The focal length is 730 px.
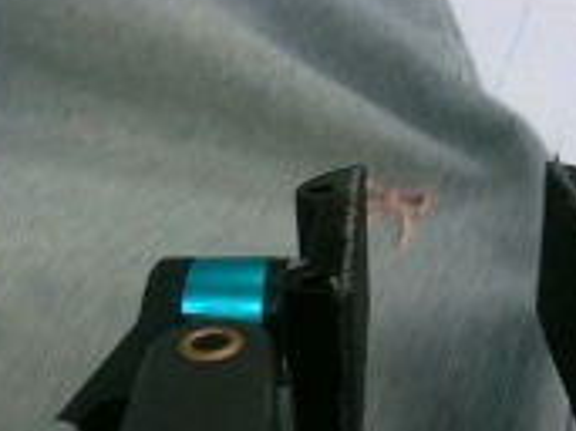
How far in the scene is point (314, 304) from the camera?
83 mm

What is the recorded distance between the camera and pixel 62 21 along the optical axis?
191 millimetres

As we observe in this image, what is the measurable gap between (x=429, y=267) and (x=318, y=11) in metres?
0.085

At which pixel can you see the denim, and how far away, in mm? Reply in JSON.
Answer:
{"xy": [21, 203], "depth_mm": 155}

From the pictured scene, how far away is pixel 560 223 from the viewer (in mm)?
104

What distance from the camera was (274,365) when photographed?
74mm

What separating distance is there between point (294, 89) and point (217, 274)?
98 mm

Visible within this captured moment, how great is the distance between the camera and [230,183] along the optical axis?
16.0cm

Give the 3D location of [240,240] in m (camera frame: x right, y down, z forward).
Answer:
(-0.009, 0.005, 0.150)

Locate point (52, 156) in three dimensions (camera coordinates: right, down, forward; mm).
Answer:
(-54, -13, 181)

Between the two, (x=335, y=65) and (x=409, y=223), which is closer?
(x=409, y=223)

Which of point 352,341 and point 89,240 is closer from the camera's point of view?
point 352,341

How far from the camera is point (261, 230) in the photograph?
15.4 centimetres

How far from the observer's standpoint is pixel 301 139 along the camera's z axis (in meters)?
0.173

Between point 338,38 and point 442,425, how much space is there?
10.5 centimetres

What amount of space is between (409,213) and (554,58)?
98 mm

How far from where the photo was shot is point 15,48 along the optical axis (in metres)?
0.193

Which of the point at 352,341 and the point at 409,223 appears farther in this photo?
the point at 409,223
